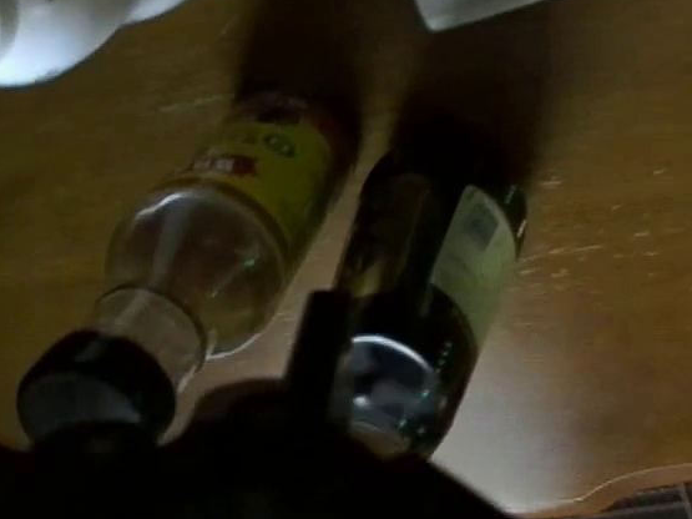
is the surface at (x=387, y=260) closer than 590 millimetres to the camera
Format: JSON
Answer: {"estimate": true}
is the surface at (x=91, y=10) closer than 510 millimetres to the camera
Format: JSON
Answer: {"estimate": true}
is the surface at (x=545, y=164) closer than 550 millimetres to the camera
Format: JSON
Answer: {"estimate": true}
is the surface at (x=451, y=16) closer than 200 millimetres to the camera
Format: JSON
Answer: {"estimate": false}
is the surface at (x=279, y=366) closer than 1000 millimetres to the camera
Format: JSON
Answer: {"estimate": true}
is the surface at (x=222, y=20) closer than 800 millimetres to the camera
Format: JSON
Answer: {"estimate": true}
